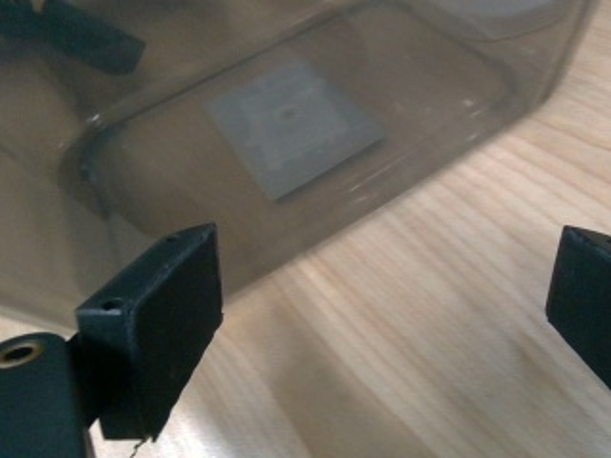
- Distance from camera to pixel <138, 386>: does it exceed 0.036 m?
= yes
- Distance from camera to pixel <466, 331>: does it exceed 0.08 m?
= yes
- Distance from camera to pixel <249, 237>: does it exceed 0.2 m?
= no
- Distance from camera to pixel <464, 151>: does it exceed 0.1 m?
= yes
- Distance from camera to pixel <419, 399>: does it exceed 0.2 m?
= no
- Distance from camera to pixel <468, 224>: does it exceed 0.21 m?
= no
